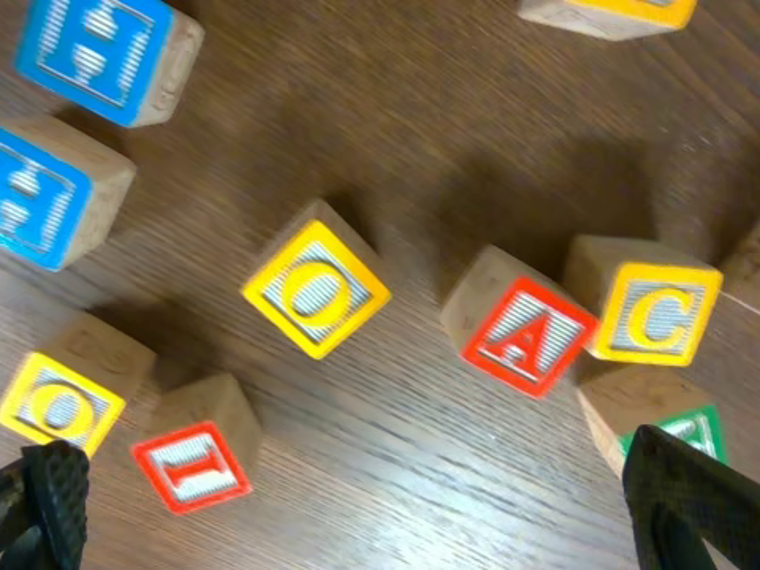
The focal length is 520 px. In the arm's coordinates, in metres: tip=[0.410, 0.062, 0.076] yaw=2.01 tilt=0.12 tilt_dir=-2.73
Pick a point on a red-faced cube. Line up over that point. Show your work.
Red-faced cube: pixel (520, 330)
Going straight down, the gripper lands at: (336, 342)
Error right in the image ~ 0.052 m
Error up in the image ~ 0.004 m
Image right, in the arm's axes = (cos(yaw), sin(yaw)) = (cos(2.01), sin(2.01)) = (-0.425, 0.905)
Image up, in the arm's axes = (-sin(yaw), cos(yaw)) = (-0.905, -0.425)
Move = error right * image right + error up * image up = 0.052 * (-0.425, 0.905) + 0.004 * (-0.905, -0.425) = (-0.026, 0.045) m
Target = tip + move = (0.410, 0.062) + (-0.026, 0.045) = (0.384, 0.107) m
Length of the move = sqrt((-0.026)**2 + 0.045**2) = 0.052 m
Lined up to begin with (within 0.02 m)? 0.052 >= 0.02, so no
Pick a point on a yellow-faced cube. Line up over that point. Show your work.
Yellow-faced cube: pixel (643, 285)
Going straight down, the gripper lands at: (336, 342)
Error right in the image ~ 0.085 m
Error up in the image ~ 0.018 m
Image right, in the arm's axes = (cos(yaw), sin(yaw)) = (cos(2.01), sin(2.01)) = (-0.425, 0.905)
Image up, in the arm's axes = (-sin(yaw), cos(yaw)) = (-0.905, -0.425)
Move = error right * image right + error up * image up = 0.085 * (-0.425, 0.905) + 0.018 * (-0.905, -0.425) = (-0.052, 0.069) m
Target = tip + move = (0.410, 0.062) + (-0.052, 0.069) = (0.358, 0.131) m
Length of the move = sqrt((-0.052)**2 + 0.069**2) = 0.086 m
Lined up to begin with (within 0.02 m)? 0.086 >= 0.02, so no
